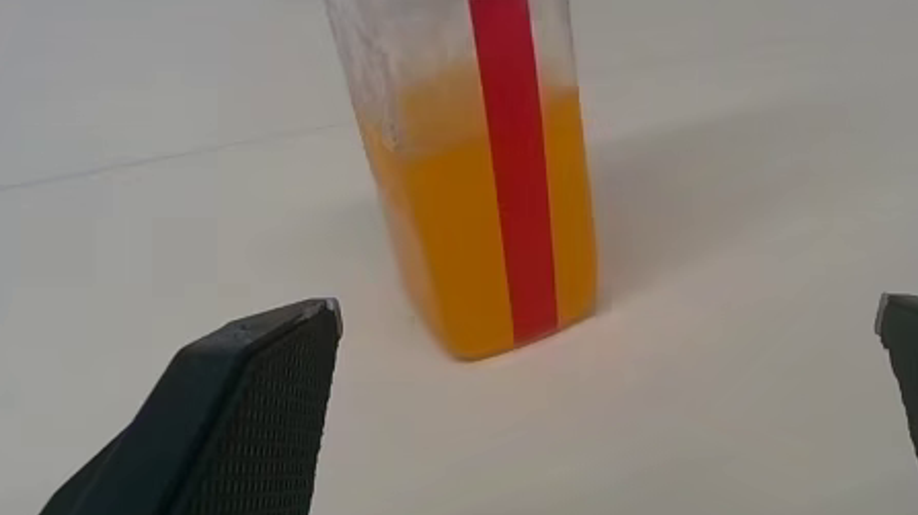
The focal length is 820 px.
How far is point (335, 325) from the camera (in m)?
0.104
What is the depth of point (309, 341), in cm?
9.2
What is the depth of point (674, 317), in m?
0.206
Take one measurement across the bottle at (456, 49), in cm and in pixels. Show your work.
Actual size ≈ 4.7 cm
Edge pixels: (344, 63), (569, 36)
Size in pixels = √((569 - 344)² + (63 - 36)²) = 227 px
